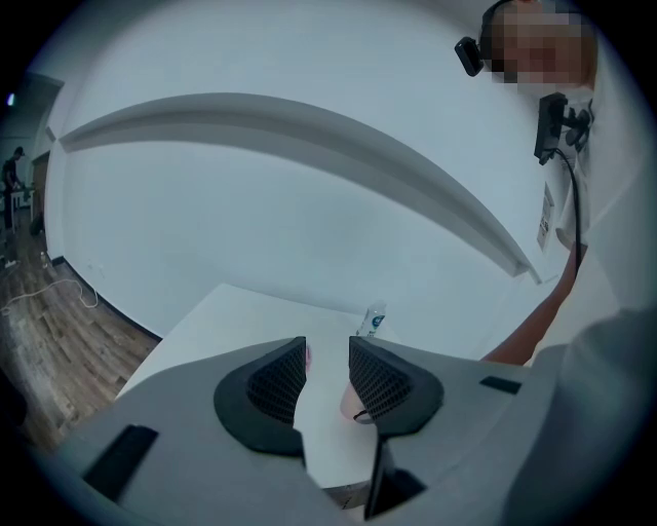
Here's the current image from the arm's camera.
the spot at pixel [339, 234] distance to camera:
26 in
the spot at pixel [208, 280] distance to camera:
25 in
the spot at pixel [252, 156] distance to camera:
20 in
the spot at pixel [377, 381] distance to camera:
3 in
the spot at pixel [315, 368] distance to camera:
15 in
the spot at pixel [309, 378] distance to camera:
14 in
